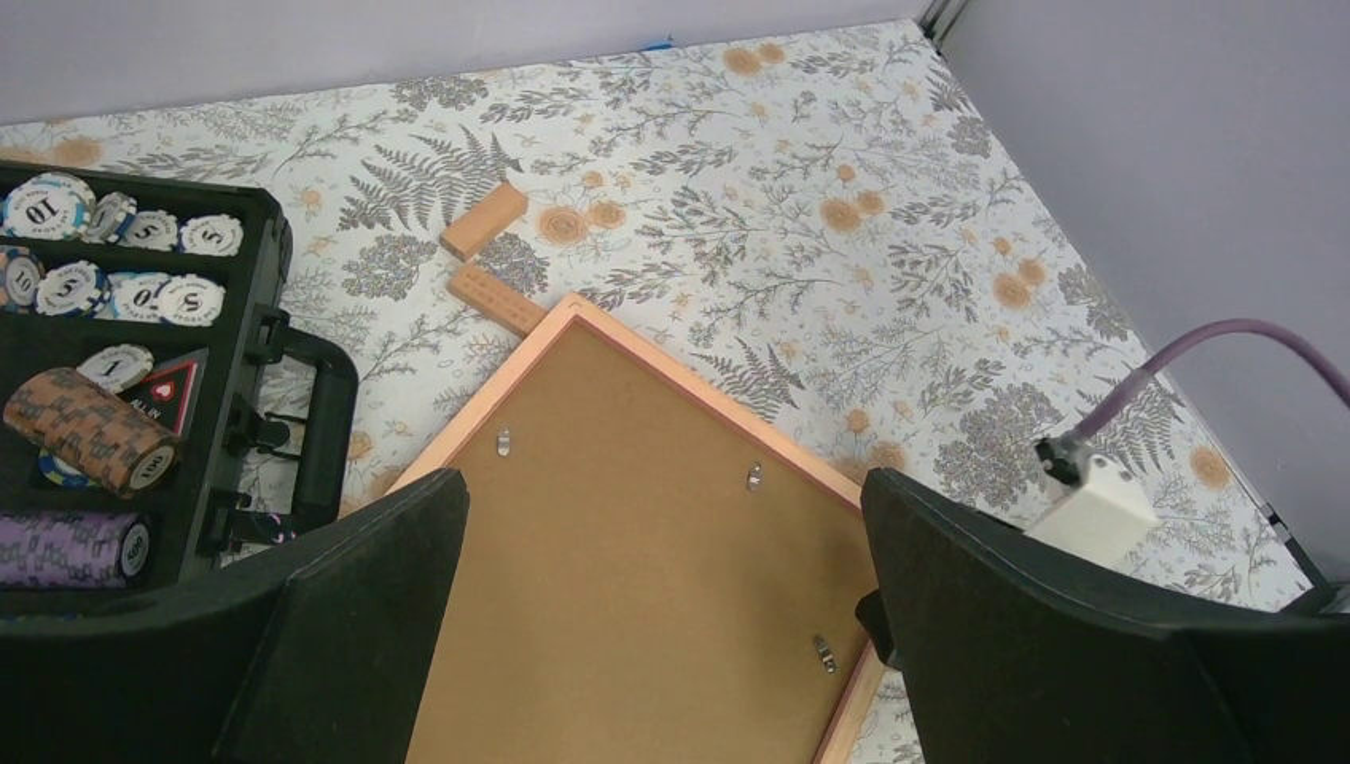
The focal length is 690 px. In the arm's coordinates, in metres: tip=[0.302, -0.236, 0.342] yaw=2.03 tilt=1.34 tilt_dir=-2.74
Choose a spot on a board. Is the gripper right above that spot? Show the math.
Board: at (658, 584)
Going straight down, the gripper lands at: (551, 638)
Gap right in the image: about 0.068 m
Gap up in the image: about 0.037 m
Image right, in the arm's axes = (cos(yaw), sin(yaw)) = (cos(2.03), sin(2.03)) = (-0.443, 0.896)
Image up, in the arm's axes = (-sin(yaw), cos(yaw)) = (-0.896, -0.443)
Move = gap right * image right + gap up * image up = 0.068 * (-0.443, 0.896) + 0.037 * (-0.896, -0.443) = (-0.063, 0.045) m
Goal = tip + move = (0.302, -0.236) + (-0.063, 0.045) = (0.239, -0.191) m
Length of the move = sqrt((-0.063)^2 + 0.045^2) = 0.077 m
Lined up (within 0.02 m)? 0.077 >= 0.02, so no
